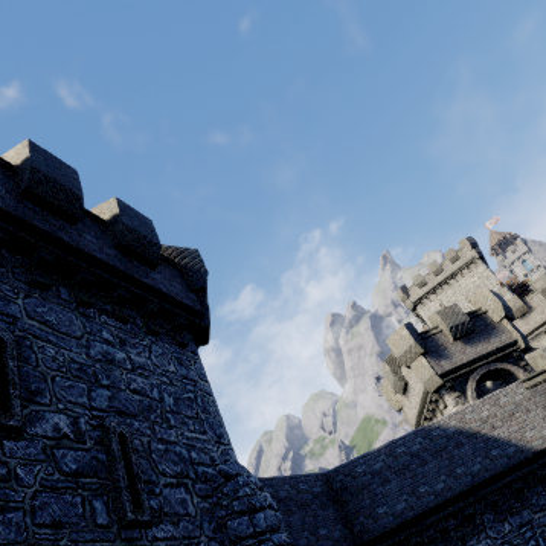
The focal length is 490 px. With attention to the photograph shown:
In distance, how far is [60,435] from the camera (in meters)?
8.08

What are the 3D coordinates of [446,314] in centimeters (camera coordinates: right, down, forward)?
(910, 224, 2461)

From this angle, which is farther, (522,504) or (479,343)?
(479,343)

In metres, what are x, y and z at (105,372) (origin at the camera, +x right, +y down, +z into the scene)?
(-3.31, 2.05, 10.07)

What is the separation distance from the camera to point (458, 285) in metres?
58.3

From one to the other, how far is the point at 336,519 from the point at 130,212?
11.2 metres

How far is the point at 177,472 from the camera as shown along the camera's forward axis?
961cm

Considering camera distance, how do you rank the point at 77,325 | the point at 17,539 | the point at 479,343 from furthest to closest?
the point at 479,343 → the point at 77,325 → the point at 17,539

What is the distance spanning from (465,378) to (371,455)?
9044 millimetres

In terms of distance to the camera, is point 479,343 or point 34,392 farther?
point 479,343

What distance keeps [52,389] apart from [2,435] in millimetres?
1407

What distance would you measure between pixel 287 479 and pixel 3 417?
32.5 ft

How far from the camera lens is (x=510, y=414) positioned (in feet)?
55.4

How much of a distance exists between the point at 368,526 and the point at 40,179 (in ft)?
44.5

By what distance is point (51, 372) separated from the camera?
8913mm

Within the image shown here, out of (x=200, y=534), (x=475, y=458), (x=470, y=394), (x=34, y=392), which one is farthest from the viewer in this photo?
(x=470, y=394)

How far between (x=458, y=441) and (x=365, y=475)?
3568mm

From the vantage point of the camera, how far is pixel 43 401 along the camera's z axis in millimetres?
8310

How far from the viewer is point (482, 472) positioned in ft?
51.3

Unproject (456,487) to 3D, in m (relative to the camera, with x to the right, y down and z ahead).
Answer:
(6.21, 7.22, 15.43)

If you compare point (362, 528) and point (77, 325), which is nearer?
point (77, 325)

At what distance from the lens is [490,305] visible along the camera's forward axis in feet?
81.9

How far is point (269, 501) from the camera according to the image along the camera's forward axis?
10.8 metres
